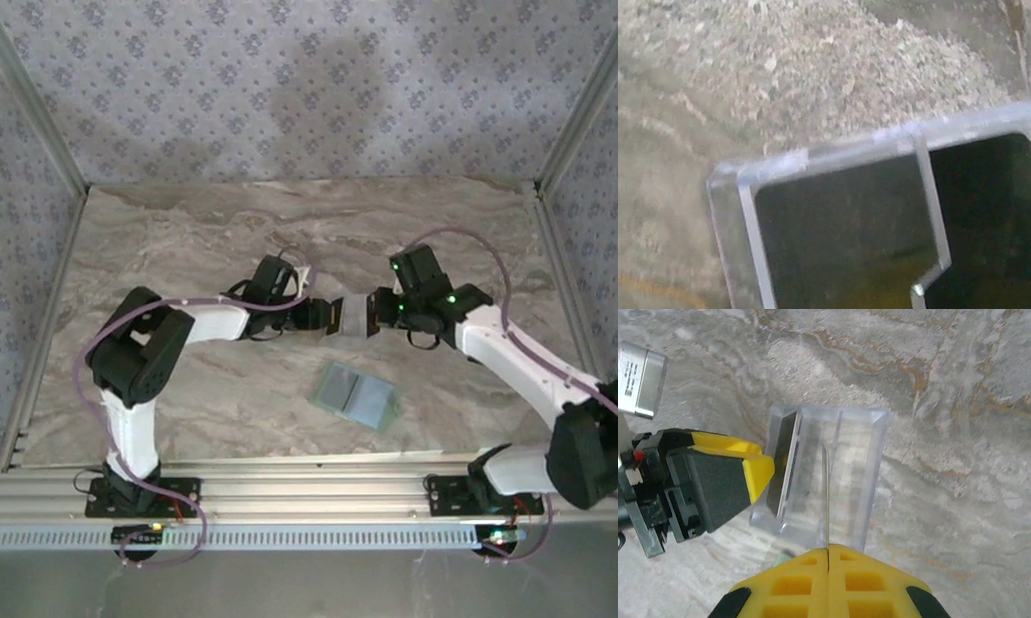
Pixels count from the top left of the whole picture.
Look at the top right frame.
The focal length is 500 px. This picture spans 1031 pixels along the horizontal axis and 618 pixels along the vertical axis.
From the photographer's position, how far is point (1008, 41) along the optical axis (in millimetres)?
180

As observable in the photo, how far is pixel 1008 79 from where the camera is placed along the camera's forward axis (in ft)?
0.58

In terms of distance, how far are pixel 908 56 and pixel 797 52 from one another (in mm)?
39

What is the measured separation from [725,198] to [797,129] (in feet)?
0.08

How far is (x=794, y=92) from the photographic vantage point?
12.5cm

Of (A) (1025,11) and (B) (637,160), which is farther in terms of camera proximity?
(A) (1025,11)

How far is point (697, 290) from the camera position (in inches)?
4.02

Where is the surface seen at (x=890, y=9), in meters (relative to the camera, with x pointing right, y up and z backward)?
(0.019, 0.042, -0.149)

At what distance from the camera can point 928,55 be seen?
0.15 metres

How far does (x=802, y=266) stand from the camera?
0.362 feet

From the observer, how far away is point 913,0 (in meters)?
0.15

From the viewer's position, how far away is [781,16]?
127 mm

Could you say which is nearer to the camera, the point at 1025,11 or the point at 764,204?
the point at 764,204

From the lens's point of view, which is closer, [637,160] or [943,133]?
[637,160]

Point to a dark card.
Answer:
[838,279]

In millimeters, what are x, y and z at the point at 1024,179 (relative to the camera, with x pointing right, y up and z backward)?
(38, -5, -95)

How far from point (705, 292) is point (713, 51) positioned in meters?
0.05

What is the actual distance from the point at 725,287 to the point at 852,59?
0.07 meters
